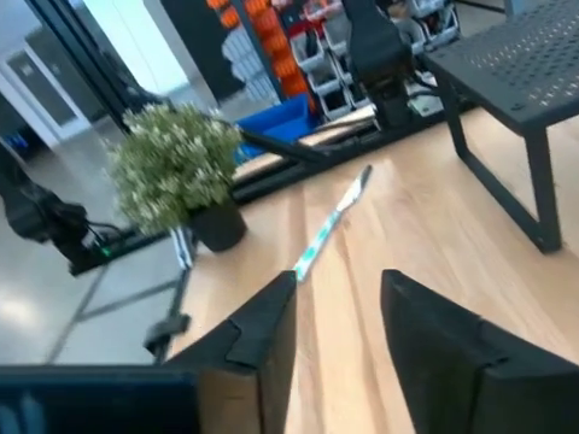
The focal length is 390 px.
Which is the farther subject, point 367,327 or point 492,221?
point 492,221

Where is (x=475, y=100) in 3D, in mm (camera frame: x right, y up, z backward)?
(160, 100, -328)

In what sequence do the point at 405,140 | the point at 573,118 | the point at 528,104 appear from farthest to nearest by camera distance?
the point at 405,140, the point at 573,118, the point at 528,104

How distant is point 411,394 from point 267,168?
625mm

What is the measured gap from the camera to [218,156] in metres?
0.503

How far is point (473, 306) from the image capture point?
32.3cm

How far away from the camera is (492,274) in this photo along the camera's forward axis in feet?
1.113

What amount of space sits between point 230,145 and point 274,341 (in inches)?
18.26

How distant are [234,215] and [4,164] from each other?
392mm

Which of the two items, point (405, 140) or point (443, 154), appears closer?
point (443, 154)

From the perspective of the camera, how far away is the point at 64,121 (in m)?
4.819

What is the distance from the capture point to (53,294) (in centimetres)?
282.8

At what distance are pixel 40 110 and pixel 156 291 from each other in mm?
3778

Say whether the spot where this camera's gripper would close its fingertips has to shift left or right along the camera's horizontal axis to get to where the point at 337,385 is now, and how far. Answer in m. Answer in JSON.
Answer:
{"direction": "right", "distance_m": 0.027}

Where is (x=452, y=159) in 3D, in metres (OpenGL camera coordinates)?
(0.212, 0.074, -0.498)

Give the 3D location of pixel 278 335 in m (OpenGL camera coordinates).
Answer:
(-0.002, -0.022, -0.071)

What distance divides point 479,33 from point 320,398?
0.409m

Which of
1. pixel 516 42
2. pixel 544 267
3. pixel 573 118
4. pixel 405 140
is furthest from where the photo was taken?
pixel 405 140

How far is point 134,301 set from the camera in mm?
2256

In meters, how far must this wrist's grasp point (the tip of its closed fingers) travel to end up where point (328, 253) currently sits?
0.358

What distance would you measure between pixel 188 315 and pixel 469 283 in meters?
0.327

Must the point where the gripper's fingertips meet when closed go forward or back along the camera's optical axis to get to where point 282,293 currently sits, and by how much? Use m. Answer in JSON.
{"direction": "back", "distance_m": 0.022}

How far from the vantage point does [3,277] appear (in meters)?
3.567

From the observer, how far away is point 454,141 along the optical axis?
491 mm

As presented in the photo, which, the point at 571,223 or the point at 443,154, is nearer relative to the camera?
the point at 571,223

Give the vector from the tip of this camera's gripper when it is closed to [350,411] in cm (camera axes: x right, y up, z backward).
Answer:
(3.4, -13.4, -19.3)

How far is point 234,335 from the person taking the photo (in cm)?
6.7
